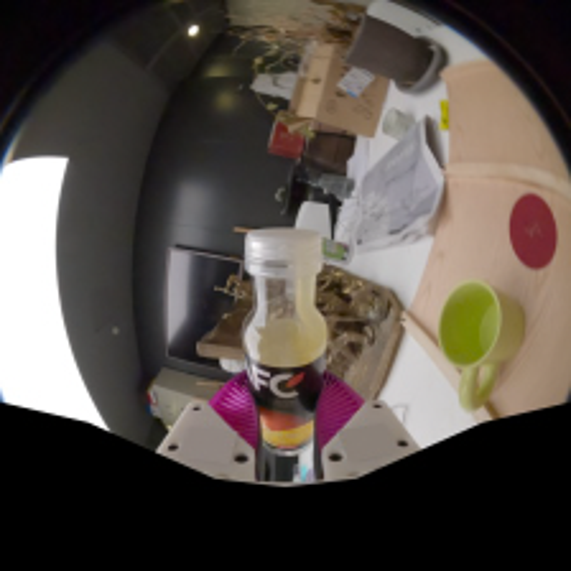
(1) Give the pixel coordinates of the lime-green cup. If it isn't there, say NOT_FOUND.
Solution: (470, 322)
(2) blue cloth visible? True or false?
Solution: False.
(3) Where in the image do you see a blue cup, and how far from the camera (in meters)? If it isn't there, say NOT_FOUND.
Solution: NOT_FOUND
